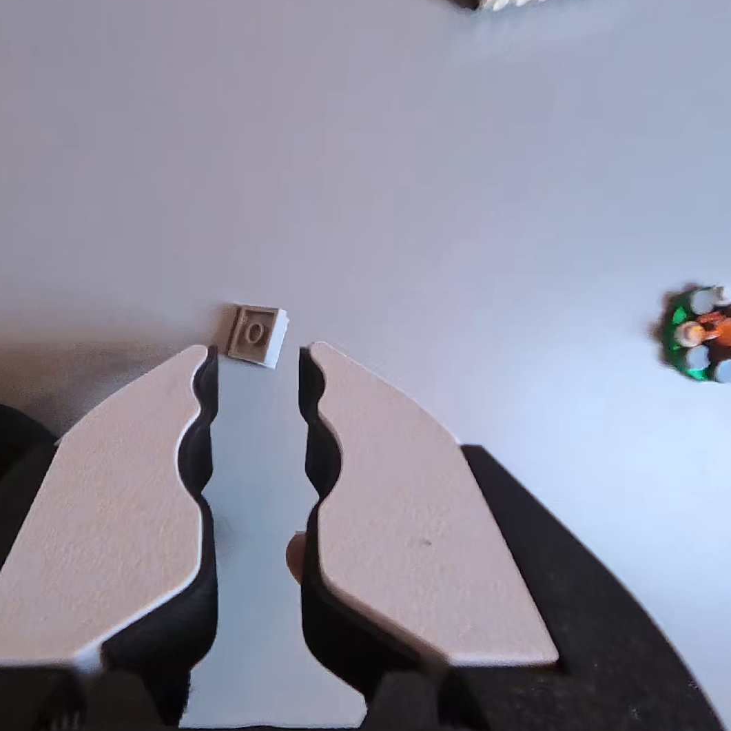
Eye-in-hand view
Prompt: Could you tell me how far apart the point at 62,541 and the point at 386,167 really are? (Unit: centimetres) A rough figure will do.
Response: 15

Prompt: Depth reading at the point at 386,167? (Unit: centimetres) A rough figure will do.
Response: 18

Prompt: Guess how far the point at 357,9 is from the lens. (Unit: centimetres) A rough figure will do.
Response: 18

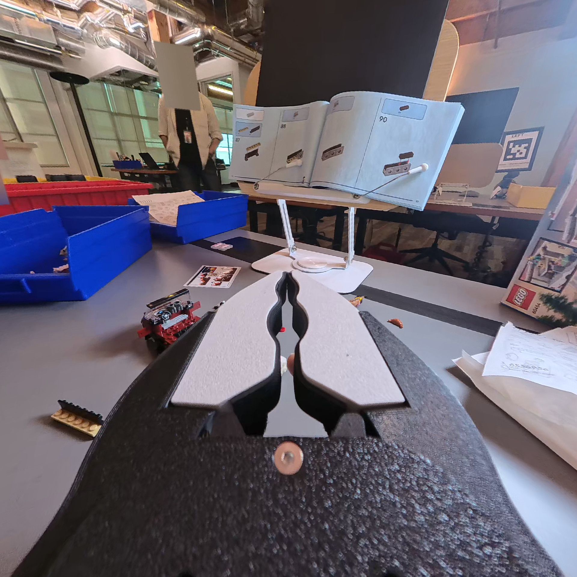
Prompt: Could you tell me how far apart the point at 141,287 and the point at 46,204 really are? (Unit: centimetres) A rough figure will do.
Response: 47

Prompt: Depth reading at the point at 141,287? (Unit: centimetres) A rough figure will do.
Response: 43

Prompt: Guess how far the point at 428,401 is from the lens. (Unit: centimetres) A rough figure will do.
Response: 6

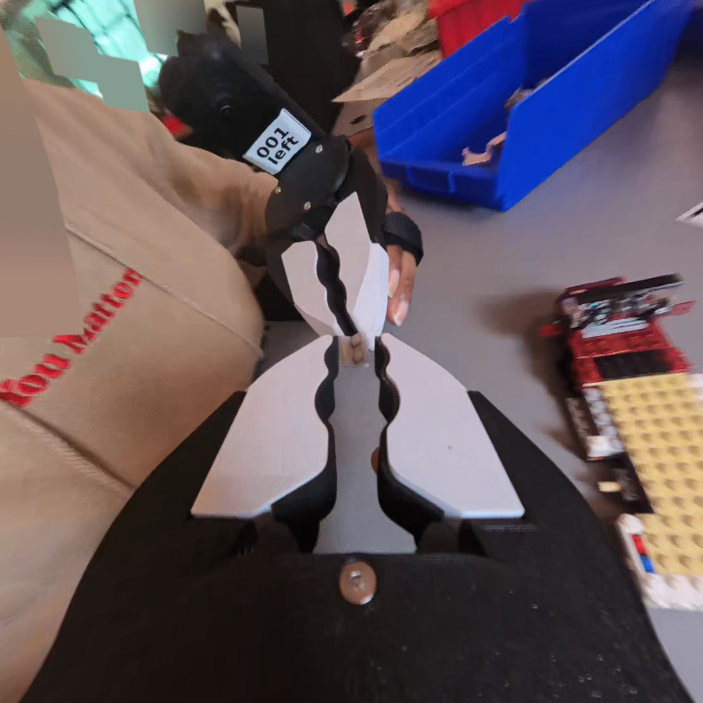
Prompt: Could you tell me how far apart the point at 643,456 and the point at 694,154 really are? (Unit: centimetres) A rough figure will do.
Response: 32

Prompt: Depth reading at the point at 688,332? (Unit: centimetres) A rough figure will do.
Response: 21

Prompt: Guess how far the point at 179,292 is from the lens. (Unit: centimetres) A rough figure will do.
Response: 28

